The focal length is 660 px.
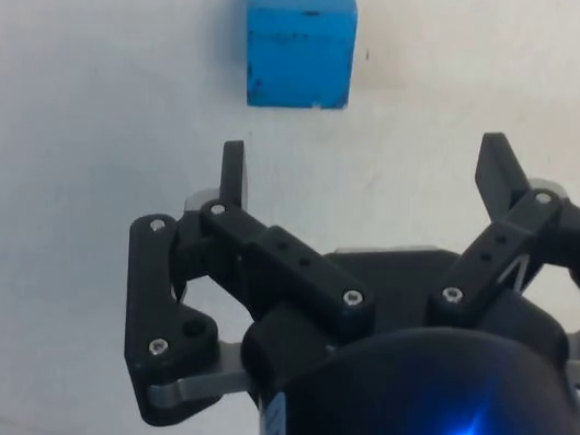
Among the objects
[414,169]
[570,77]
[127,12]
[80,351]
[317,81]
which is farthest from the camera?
[80,351]

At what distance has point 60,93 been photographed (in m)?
0.379

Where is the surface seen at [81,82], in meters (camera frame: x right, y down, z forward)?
(-0.116, -0.075, 0.375)

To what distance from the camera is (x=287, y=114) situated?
1.275 feet

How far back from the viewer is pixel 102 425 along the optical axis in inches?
22.67

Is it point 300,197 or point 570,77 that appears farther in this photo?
point 300,197

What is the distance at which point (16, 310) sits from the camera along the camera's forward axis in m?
0.487

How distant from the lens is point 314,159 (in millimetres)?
408

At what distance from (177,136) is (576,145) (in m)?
0.237

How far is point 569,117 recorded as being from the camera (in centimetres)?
39.2

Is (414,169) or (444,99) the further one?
(414,169)

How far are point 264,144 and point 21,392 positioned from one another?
12.43 inches

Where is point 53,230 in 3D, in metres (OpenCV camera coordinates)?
(-0.156, 0.009, 0.441)

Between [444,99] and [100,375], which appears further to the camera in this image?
[100,375]

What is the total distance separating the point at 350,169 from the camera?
0.412 m

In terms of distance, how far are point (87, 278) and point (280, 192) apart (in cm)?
15.6

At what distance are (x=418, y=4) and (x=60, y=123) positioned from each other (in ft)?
0.689

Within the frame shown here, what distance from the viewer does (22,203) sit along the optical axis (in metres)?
0.427

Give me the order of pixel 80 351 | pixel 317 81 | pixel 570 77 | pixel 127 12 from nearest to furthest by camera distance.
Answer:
pixel 317 81
pixel 127 12
pixel 570 77
pixel 80 351

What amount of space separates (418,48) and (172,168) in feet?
0.525

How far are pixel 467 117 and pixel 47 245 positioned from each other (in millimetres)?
282

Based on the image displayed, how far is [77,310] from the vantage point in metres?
0.487

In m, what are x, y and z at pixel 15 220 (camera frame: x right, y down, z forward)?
(-0.178, 0.002, 0.435)
